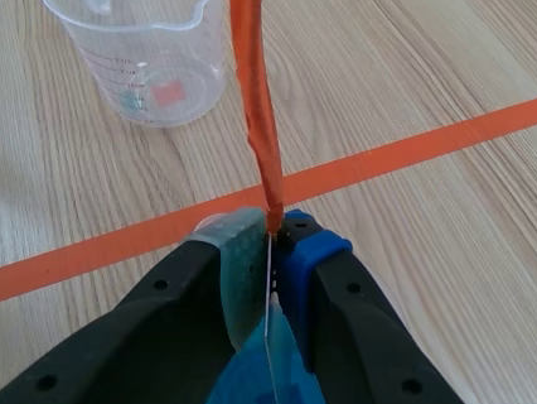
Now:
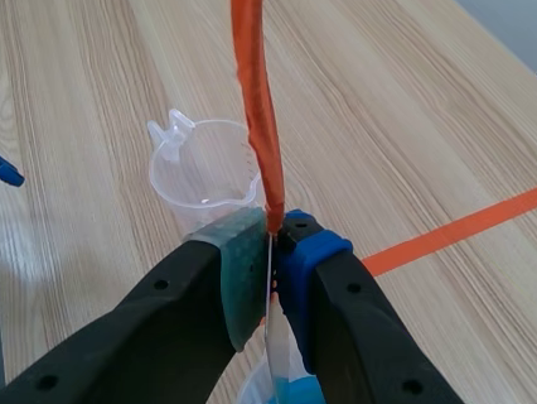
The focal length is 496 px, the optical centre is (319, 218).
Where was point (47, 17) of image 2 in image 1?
out of view
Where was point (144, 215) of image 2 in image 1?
[54, 79]
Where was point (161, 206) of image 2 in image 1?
[81, 70]
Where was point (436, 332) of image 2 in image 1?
[462, 256]
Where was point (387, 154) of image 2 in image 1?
[399, 26]
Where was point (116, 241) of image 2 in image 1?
[9, 110]
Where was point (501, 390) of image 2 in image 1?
out of view
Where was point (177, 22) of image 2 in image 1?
out of view
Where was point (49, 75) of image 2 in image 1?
out of view
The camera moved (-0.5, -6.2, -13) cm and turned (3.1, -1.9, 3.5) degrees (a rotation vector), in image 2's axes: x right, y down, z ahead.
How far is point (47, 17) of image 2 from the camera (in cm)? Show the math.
Match in image 1: out of view, so can't triangulate
Depth by eye ≈ 65.3 cm
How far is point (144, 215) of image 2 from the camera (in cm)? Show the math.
Match in image 1: (54, 79)
Lens distortion: small
Without the rotation = (54, 79) rotated by (-3.1, 1.9, -3.5) degrees = (71, 125)
Shift in y = 125 - 215 = -90 px
Pixels from centre = 125 - 218 = -93 px
Depth = (focal length · move down - pixels from centre · move ahead) / shift = (496 · (-6.2) - (-93) · (-13)) / (-90) = (-3075.2 - 1209) / (-90) = -4284.2 / (-90) = 47.6 cm
